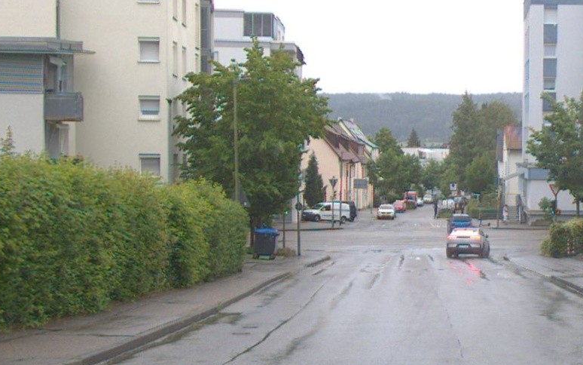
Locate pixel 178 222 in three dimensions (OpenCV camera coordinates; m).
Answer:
(-2.66, 0.92, 29.88)

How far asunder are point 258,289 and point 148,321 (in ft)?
37.7

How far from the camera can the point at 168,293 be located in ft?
95.1

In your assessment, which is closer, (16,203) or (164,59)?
(16,203)

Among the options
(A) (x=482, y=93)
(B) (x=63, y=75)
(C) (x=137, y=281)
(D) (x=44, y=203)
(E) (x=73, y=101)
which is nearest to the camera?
(D) (x=44, y=203)

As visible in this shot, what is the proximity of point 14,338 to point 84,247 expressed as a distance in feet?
12.3

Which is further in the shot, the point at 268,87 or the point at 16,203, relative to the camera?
the point at 268,87

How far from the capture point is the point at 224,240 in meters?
35.0

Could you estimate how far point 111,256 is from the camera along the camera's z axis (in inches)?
887

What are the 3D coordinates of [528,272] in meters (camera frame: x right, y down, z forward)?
(6.67, 2.43, 33.90)

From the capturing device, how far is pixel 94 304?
22.0 metres

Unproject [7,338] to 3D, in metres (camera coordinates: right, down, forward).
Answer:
(-3.91, 2.07, 17.56)

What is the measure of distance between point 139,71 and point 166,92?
162 centimetres

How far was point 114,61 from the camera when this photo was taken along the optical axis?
61318mm

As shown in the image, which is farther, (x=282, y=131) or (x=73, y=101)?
(x=282, y=131)

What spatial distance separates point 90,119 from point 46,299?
4251 centimetres

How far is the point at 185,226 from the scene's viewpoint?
3022cm

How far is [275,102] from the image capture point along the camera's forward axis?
5978 centimetres

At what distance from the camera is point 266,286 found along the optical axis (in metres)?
34.2

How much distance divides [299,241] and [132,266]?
40.3 meters

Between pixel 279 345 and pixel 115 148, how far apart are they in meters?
45.1

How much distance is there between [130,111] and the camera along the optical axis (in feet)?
201

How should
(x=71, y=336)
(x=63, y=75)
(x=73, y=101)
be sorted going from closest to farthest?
(x=71, y=336), (x=73, y=101), (x=63, y=75)
